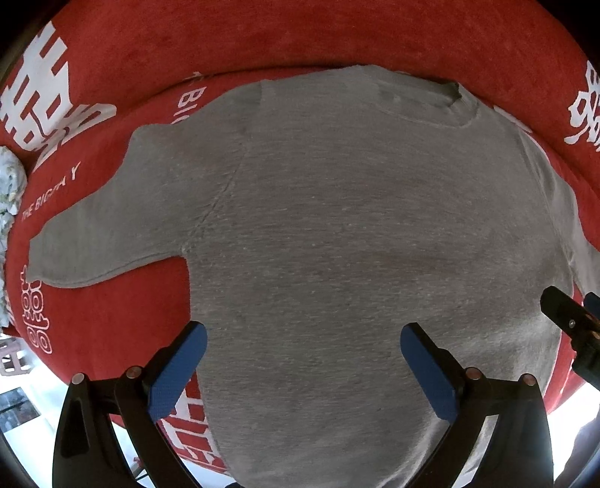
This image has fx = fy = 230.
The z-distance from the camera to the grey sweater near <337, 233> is 0.167 m.
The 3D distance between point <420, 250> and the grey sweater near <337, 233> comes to 0.066 m.
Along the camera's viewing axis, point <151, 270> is 0.182 m out.
